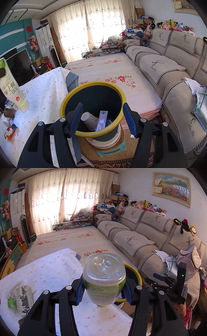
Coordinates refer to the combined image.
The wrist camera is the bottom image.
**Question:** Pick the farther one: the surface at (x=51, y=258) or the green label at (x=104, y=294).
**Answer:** surface at (x=51, y=258)

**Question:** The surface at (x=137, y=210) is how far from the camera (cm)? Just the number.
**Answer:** 154.8

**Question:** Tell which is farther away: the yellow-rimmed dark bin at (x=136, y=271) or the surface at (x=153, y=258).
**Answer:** surface at (x=153, y=258)

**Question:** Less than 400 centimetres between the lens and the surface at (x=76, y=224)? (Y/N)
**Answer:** Y

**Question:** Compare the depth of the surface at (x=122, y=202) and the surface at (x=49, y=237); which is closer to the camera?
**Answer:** surface at (x=49, y=237)

